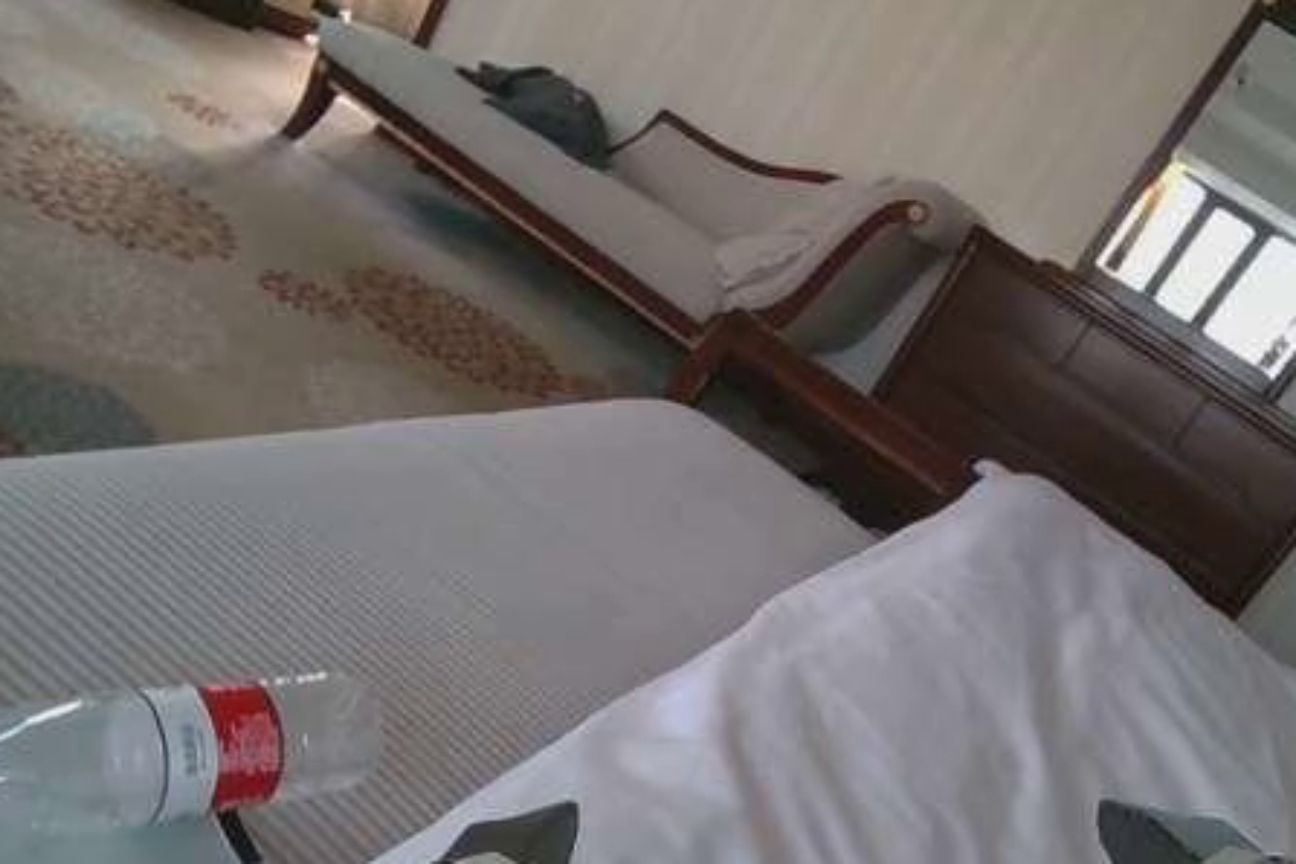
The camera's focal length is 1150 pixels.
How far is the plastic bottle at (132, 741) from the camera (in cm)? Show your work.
Real size ≈ 5.9 cm
Edges: (127, 694), (143, 824)
Size in pixels = √((143 − 127)² + (824 − 694)²) = 131 px
Distance from the camera = focal length × real size / size in pixels = 1150 × 5.9 / 131 = 51.8 cm
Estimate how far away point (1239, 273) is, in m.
3.221
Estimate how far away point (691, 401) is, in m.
1.702
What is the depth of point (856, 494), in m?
3.233
